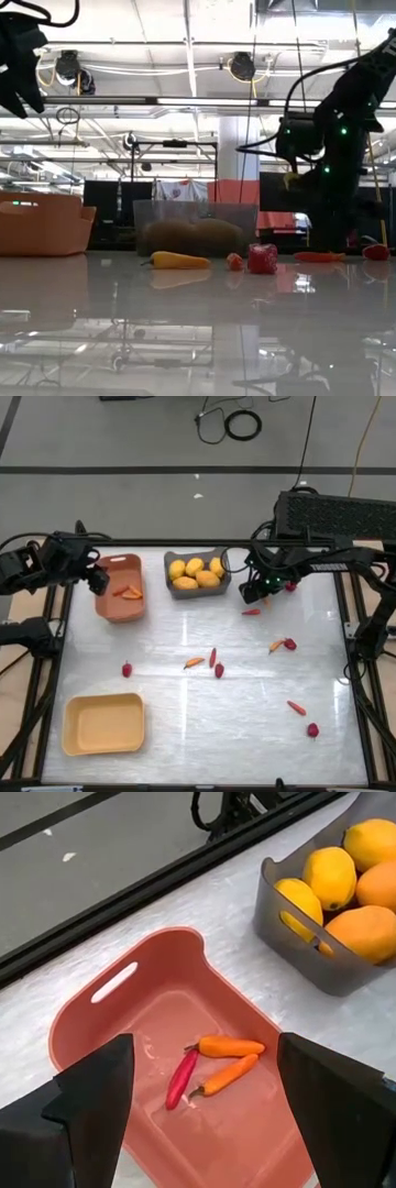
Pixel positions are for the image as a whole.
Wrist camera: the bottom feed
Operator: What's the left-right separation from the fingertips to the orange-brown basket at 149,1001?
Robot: My estimate is 0.034 metres left.
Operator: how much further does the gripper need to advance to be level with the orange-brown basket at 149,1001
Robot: Around 0.213 metres to go.
